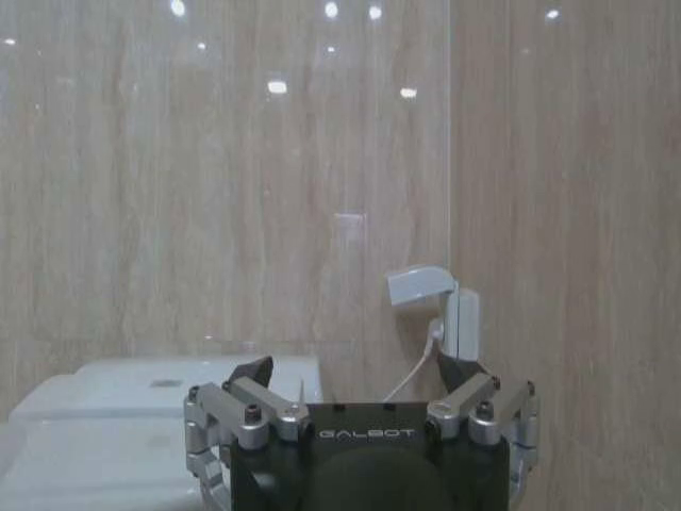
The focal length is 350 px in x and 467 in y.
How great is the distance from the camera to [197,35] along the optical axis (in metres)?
0.71

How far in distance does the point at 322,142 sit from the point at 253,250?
0.22m

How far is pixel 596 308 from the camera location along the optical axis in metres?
0.26

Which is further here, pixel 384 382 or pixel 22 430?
pixel 384 382

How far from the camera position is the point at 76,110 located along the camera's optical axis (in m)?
0.70

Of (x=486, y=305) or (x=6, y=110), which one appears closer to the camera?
(x=486, y=305)

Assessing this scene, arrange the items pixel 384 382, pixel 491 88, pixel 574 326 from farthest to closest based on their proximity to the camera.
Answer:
pixel 384 382, pixel 491 88, pixel 574 326

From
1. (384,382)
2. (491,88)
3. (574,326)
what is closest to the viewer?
(574,326)

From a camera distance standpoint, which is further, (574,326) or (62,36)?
(62,36)

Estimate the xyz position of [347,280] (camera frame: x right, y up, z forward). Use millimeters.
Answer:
(9, -26, 691)

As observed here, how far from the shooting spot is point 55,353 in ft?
2.19

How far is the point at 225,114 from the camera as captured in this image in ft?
2.32

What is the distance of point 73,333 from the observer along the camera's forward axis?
2.198 feet

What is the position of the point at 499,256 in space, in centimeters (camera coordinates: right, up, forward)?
(20.0, 0.7, 43.5)

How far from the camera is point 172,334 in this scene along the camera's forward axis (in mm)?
676

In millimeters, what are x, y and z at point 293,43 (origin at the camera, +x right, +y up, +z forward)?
(-105, 349, 720)

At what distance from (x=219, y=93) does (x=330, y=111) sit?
0.23 meters

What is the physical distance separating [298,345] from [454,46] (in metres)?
0.52

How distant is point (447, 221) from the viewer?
693 mm

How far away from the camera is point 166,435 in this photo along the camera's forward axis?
1.510 ft

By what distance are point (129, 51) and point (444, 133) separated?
0.67 meters

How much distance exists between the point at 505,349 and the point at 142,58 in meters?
0.80

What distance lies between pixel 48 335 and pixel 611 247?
0.89m
